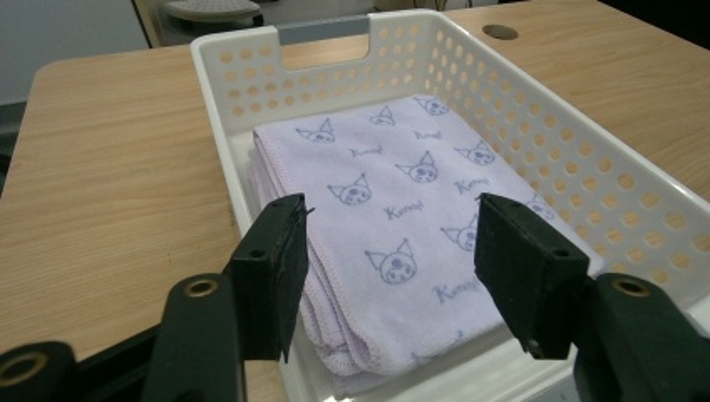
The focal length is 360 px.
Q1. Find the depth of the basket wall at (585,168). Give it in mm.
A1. 223 millimeters.

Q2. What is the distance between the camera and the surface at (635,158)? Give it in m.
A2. 0.196 meters.

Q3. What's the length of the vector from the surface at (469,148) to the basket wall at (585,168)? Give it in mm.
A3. 80 millimeters.

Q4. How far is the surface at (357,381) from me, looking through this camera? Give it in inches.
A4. 6.9 inches.

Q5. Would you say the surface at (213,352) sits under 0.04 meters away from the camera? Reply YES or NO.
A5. NO.

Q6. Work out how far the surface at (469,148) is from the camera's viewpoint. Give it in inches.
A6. 10.9 inches.

